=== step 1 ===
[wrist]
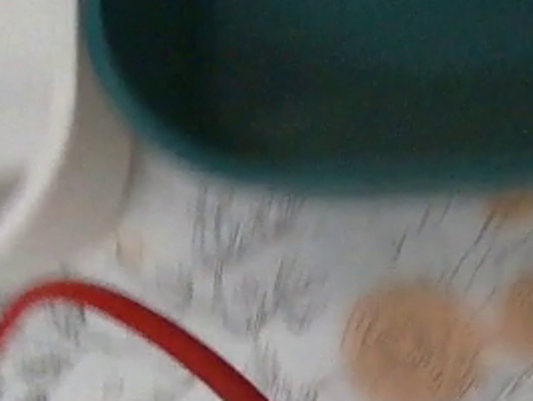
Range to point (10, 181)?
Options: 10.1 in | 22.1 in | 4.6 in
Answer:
10.1 in
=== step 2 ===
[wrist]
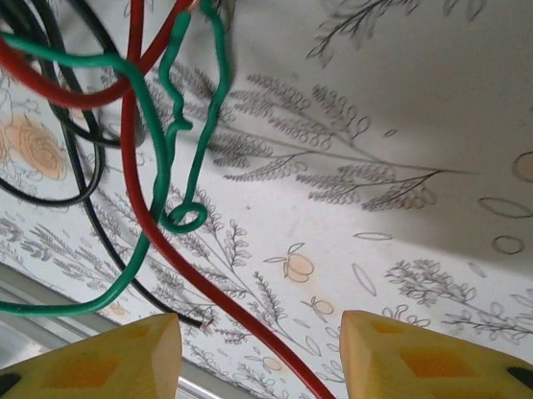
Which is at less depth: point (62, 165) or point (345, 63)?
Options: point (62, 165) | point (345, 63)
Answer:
point (345, 63)
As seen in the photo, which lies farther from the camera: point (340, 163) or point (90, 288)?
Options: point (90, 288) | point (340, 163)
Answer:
point (90, 288)
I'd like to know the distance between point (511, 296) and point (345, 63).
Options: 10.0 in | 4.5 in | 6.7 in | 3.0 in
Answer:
3.0 in
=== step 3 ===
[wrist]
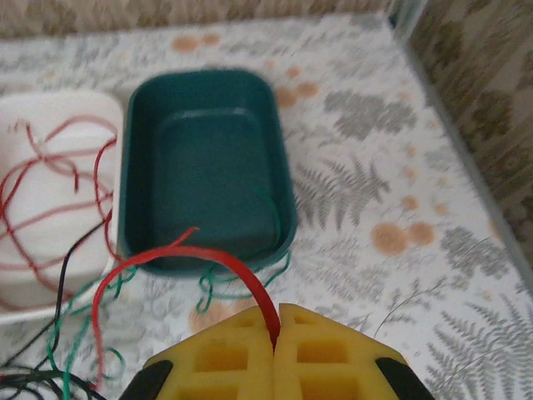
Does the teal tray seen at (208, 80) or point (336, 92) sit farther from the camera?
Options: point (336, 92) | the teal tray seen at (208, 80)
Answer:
point (336, 92)
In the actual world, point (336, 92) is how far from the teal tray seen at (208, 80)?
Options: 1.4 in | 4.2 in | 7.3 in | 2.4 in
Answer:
7.3 in
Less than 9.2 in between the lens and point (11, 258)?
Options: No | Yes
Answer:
No
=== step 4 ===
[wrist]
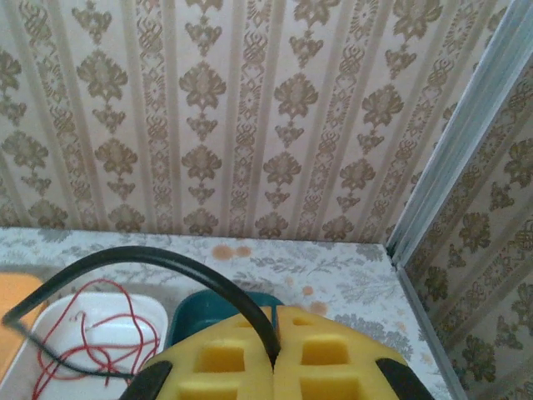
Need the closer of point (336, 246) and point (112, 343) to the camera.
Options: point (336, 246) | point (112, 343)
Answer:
point (112, 343)
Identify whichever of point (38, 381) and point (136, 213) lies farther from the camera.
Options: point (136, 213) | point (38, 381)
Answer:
point (136, 213)
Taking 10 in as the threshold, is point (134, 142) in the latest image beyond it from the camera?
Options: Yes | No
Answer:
Yes
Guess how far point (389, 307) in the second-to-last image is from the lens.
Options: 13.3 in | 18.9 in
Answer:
13.3 in
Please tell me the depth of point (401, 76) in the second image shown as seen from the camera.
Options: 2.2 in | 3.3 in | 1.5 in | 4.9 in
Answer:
3.3 in
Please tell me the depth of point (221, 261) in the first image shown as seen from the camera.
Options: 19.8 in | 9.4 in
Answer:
9.4 in
